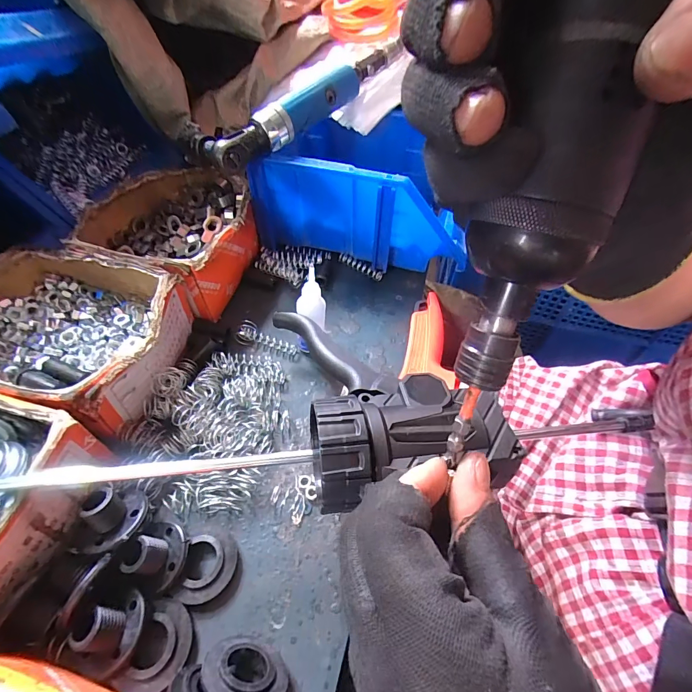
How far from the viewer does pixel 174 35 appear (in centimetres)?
47.9

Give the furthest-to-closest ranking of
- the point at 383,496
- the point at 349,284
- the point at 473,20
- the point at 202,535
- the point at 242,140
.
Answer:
the point at 349,284
the point at 242,140
the point at 202,535
the point at 383,496
the point at 473,20

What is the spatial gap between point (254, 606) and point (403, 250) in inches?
13.43

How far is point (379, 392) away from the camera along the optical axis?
0.853 feet

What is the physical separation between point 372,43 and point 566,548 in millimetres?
565

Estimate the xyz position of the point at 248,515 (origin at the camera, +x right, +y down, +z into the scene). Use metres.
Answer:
(-0.071, 0.123, 0.275)

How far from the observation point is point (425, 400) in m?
0.241

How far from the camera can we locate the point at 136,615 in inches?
8.76

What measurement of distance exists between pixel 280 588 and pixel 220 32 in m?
0.612

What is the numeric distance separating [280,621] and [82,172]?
50.6 centimetres

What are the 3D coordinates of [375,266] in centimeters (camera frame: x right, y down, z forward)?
(3.3, -8.9, 42.3)

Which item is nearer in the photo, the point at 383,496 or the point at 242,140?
the point at 383,496

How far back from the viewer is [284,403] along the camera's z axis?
0.331m

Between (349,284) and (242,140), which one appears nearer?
(242,140)

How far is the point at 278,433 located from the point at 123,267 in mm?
197

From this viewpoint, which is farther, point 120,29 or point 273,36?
point 273,36

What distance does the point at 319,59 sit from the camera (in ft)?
1.597

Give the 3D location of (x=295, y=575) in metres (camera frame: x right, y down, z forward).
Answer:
(-0.034, 0.153, 0.253)

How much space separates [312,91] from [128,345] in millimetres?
295

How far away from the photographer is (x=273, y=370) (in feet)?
1.120

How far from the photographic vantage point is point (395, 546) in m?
0.116

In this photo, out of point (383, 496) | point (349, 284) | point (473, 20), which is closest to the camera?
point (473, 20)

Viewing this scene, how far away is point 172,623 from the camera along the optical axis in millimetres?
229
